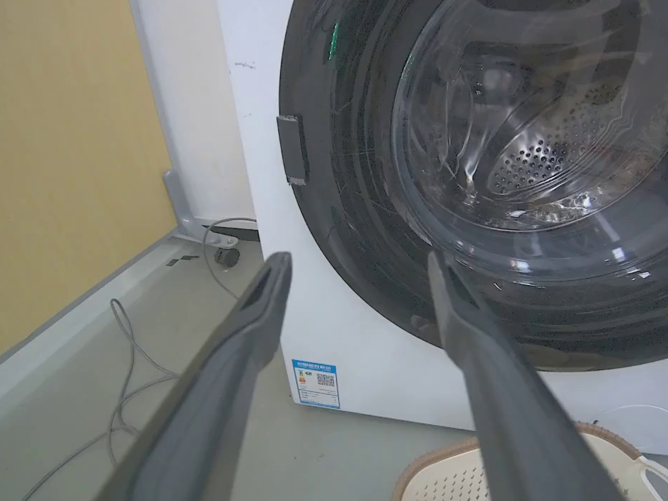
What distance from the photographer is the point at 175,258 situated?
109.6 centimetres

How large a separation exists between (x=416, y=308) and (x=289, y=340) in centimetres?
20.9

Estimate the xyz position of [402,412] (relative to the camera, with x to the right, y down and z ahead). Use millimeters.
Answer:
(106, 252, 533)

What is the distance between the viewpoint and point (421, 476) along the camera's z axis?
0.376 m

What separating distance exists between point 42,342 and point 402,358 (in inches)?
30.41

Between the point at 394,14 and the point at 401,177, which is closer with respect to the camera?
the point at 394,14

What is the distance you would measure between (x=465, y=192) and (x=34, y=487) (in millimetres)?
766

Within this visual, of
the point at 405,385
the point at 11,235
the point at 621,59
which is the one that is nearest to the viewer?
the point at 621,59

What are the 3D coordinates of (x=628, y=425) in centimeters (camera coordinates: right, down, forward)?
(40.4, 24.3, 42.8)

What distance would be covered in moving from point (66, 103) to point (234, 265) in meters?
0.528

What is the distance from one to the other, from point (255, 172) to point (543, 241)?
32.2 centimetres

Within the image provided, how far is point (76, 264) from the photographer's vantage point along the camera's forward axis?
807 millimetres

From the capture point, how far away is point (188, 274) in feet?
3.332

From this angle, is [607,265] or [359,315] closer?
[607,265]

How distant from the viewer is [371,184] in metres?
0.337

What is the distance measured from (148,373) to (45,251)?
1.079 feet

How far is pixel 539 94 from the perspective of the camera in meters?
0.296

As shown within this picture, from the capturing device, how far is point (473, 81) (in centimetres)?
30.1

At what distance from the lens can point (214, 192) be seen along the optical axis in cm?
107.3

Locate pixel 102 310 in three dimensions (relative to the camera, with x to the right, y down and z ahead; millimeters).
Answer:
(-568, 147, 894)

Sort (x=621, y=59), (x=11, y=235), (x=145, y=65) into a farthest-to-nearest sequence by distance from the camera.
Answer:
(x=145, y=65), (x=11, y=235), (x=621, y=59)

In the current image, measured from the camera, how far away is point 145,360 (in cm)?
75.6
